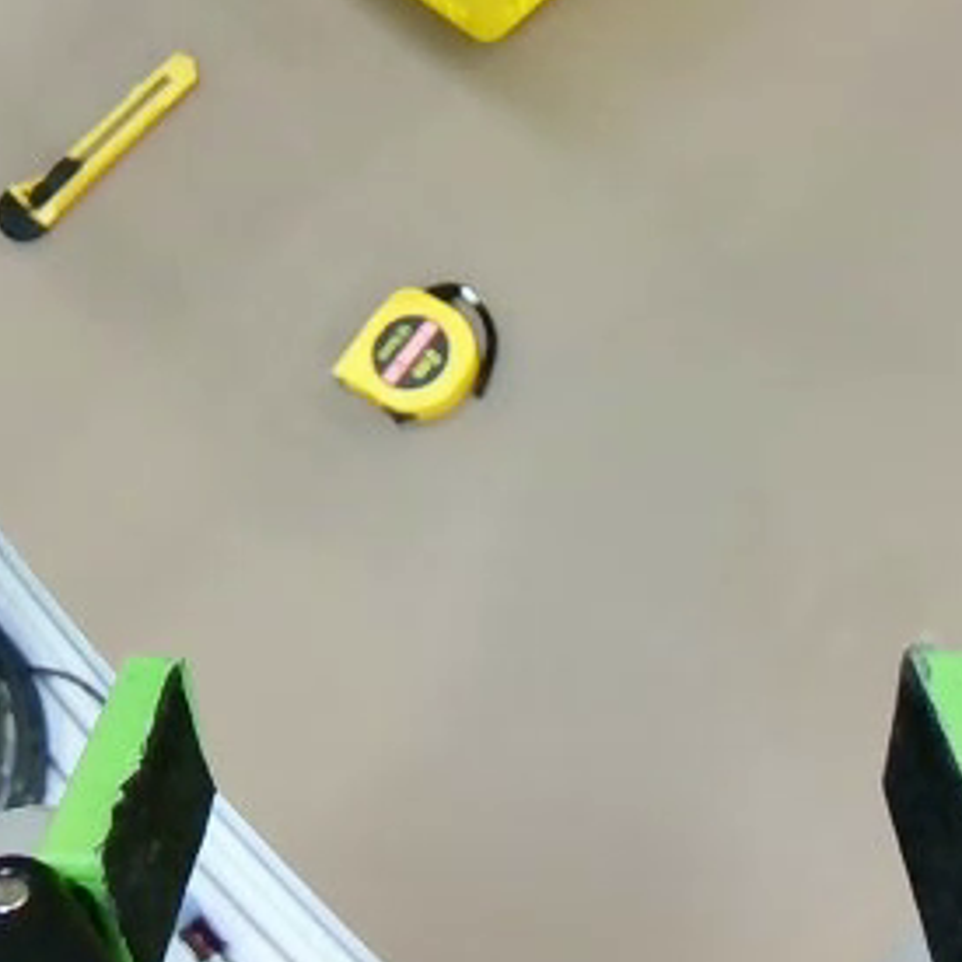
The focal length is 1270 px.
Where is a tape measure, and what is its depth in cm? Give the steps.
Location: (421, 351)
Opposite edges: (386, 407), (472, 293)
Size in the image = √((472 − 386)² + (407 − 293)²) = 143 px
Real size ≈ 7.2 cm
Depth = focal length × real size / size in the image = 1270 × 7.2 / 143 = 63.9 cm
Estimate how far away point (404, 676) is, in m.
0.572
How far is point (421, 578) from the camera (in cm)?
59.0
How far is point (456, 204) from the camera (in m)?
0.665
